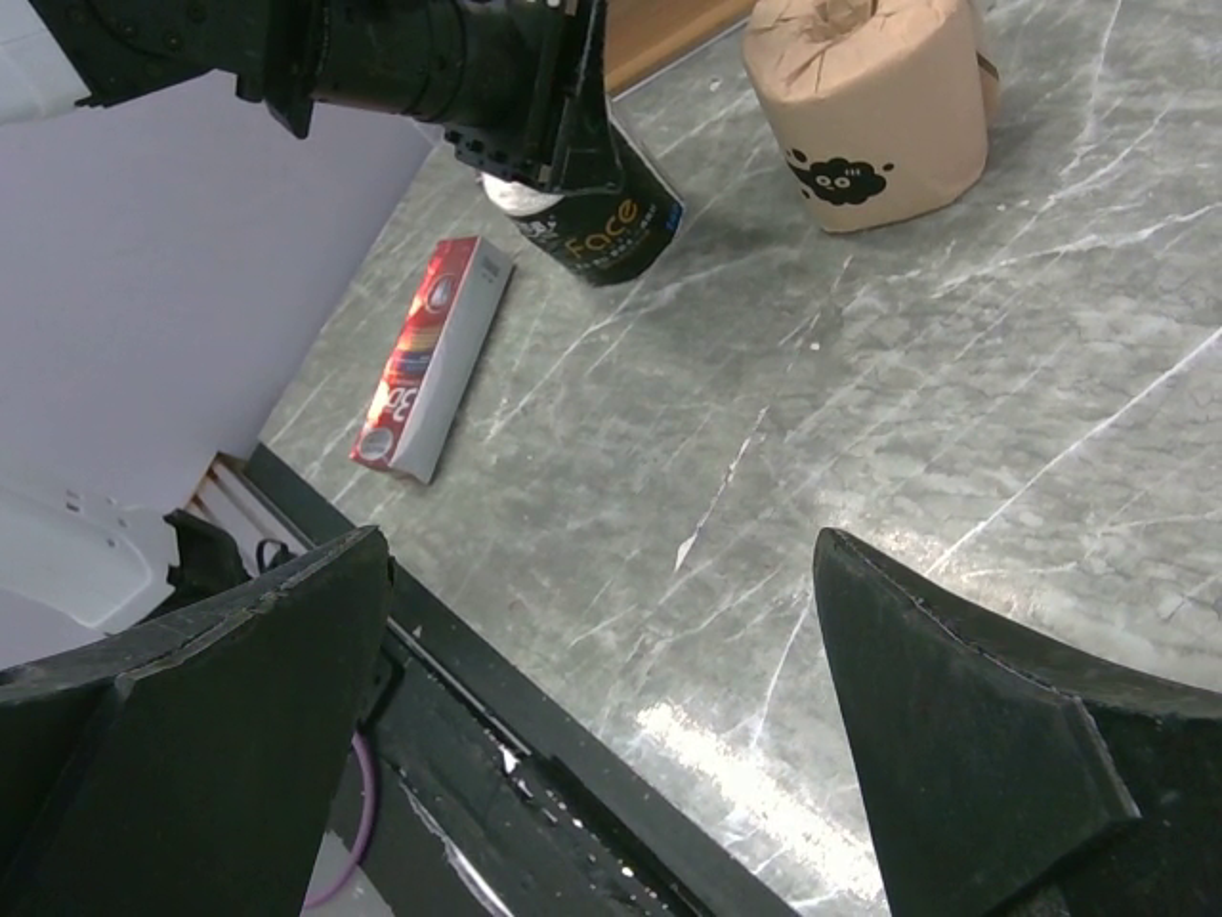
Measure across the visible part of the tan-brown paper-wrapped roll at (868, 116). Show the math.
Physical span ≈ 11.6 cm
Endpoints: (768, 116), (986, 116)
Span in pixels = 986 - 768 = 218 px
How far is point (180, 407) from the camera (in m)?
0.723
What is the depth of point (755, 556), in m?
0.406
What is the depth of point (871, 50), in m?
0.345
